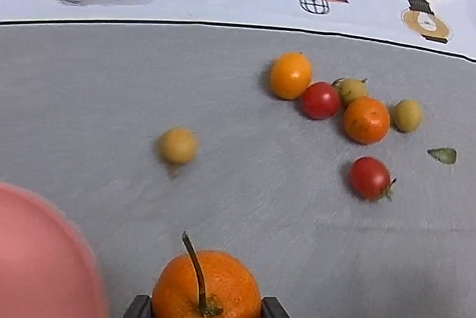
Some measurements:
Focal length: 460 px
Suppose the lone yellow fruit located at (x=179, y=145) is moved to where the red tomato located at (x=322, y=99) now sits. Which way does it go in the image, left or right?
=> right
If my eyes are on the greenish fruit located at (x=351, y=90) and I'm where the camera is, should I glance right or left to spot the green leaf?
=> right
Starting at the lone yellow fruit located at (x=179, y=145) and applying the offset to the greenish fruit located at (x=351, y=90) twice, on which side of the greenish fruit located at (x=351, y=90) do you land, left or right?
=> right
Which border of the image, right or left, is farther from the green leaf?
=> left
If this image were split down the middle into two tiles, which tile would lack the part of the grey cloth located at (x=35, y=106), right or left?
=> right
